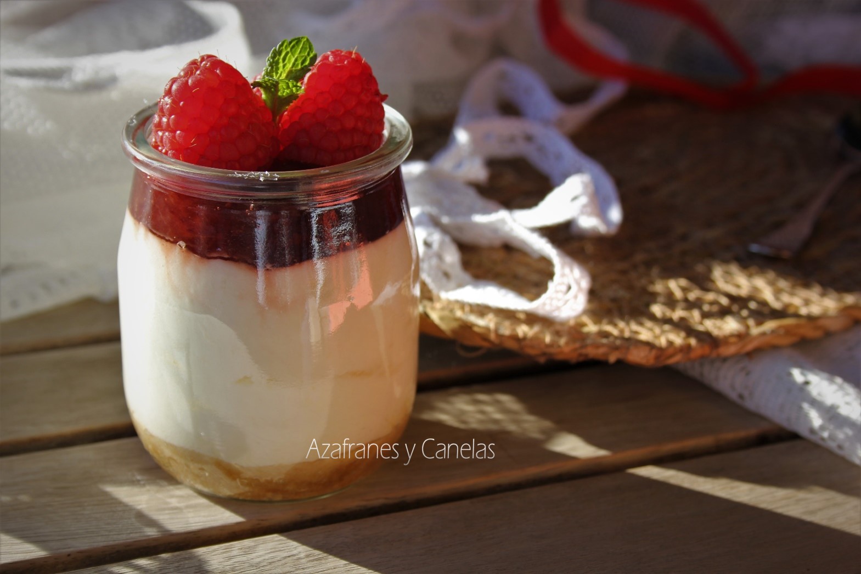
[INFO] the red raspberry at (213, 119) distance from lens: 27 cm
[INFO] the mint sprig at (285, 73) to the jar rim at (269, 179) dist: 4 cm
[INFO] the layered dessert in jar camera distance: 28 cm
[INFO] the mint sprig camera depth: 30 cm
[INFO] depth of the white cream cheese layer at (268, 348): 29 cm
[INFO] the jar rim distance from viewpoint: 27 cm
